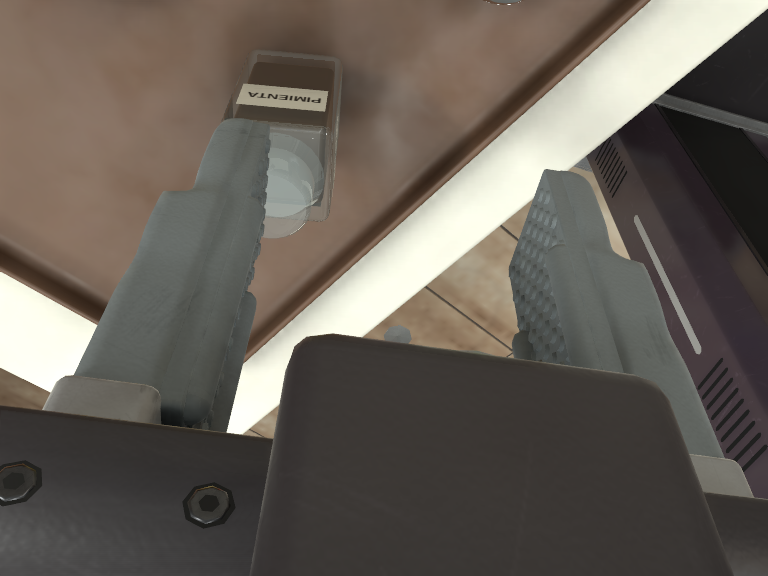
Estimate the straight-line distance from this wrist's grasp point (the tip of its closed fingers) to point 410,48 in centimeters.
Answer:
10.4

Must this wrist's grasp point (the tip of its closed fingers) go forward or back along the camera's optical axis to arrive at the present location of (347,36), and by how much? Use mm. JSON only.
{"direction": "forward", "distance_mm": 81}

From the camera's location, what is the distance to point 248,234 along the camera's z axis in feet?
0.39

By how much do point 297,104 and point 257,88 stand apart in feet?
0.05

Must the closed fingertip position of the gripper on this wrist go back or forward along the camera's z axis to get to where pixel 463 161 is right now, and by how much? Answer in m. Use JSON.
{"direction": "forward", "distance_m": 0.097}

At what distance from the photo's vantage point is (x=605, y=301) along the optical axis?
0.386ft

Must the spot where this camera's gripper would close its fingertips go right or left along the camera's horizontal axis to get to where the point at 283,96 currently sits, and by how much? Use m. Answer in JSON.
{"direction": "left", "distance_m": 0.033}

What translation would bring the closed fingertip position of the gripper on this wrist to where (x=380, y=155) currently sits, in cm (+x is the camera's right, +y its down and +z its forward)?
(-0.4, -3.0, 10.9)

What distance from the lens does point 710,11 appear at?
0.776 feet

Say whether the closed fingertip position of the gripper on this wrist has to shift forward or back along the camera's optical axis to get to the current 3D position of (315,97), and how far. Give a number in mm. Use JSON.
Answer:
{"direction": "forward", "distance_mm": 57}

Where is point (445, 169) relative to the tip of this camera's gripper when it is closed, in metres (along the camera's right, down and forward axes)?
(0.019, -0.024, 0.103)

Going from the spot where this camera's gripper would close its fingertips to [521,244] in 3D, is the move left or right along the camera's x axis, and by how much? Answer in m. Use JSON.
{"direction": "right", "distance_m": 0.027}

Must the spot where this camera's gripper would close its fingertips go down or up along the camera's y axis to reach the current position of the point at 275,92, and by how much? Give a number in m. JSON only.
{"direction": "up", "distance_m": 0.039}

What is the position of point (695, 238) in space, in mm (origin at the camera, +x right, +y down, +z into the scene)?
(295, -47, 678)

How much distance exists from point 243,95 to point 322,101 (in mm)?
23

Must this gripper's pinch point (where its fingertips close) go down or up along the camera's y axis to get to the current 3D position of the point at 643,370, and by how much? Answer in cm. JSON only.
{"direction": "down", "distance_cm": 3.1}

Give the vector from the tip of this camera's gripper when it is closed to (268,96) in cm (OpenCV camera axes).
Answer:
(-3.7, -3.7, 5.4)

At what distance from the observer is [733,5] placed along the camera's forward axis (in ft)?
0.77

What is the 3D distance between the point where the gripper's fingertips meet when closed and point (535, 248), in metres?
0.03
